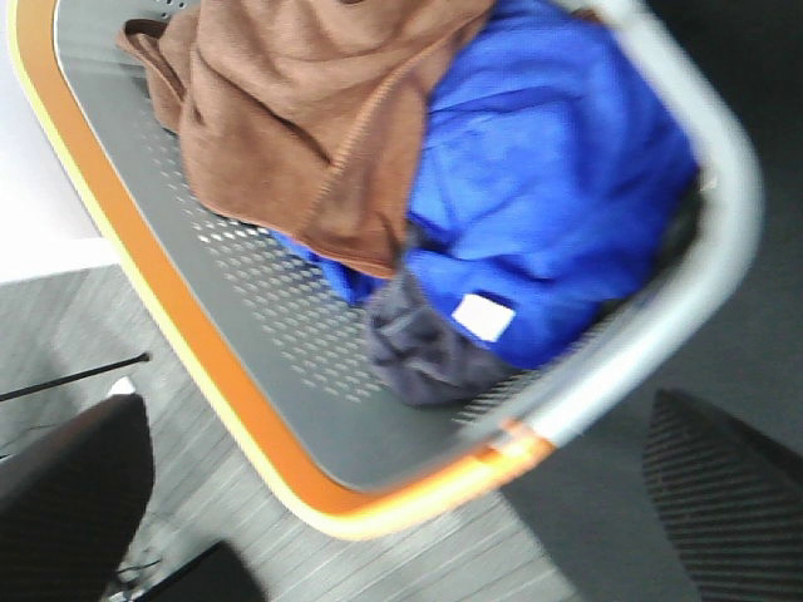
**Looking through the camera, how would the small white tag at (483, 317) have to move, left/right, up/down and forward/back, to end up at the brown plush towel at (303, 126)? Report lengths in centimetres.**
11.0 to the left, 11.9 up, 3.1 forward

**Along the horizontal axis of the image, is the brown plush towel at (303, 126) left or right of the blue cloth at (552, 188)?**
left

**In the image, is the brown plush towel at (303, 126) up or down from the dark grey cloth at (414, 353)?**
up

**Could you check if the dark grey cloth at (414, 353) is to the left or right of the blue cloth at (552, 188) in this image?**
left

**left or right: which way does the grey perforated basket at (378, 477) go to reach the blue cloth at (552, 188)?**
right

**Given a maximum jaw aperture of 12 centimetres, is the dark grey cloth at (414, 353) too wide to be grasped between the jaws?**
no

